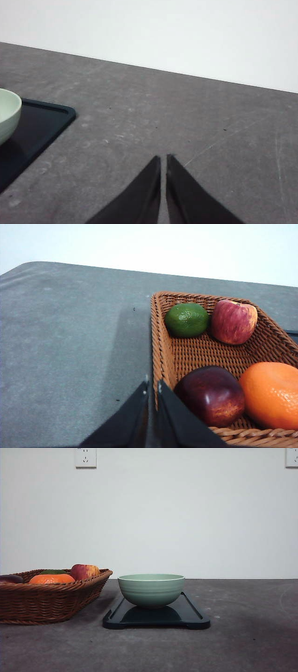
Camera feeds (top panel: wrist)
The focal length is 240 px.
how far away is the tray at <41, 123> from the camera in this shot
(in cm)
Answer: That's 41.0 cm.
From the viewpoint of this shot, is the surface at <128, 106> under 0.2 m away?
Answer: No
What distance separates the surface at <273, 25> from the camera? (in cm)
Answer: I'd estimate 63.2 cm.
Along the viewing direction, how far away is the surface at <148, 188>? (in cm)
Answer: 9.1 cm.
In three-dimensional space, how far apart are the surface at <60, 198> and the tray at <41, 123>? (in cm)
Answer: It's about 16.4 cm.
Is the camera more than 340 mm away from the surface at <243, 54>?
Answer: Yes
